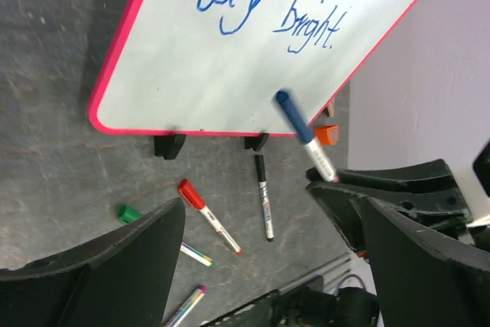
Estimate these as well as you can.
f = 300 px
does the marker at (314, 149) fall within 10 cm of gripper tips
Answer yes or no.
Yes
